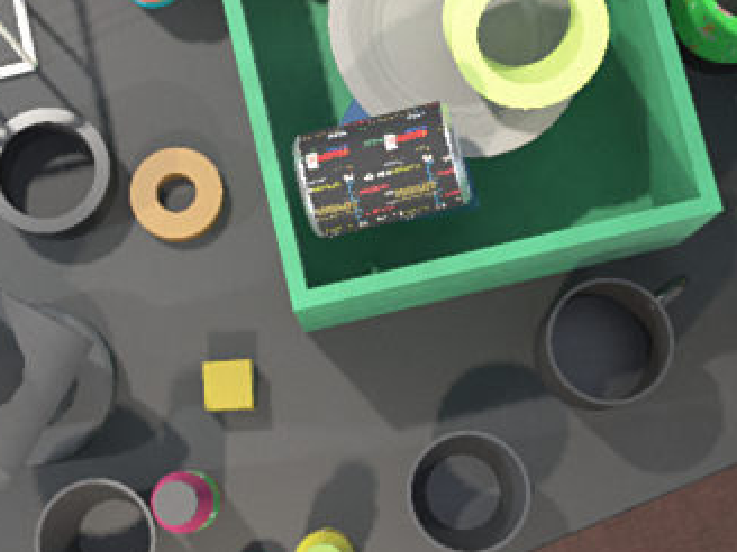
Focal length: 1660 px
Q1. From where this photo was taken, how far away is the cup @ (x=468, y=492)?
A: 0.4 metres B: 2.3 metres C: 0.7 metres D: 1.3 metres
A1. D

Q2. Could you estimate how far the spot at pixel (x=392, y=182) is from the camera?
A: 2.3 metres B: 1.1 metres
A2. B

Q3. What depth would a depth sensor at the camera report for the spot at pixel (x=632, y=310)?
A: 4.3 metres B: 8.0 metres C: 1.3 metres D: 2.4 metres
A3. C

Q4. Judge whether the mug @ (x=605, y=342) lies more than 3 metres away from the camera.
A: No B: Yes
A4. A

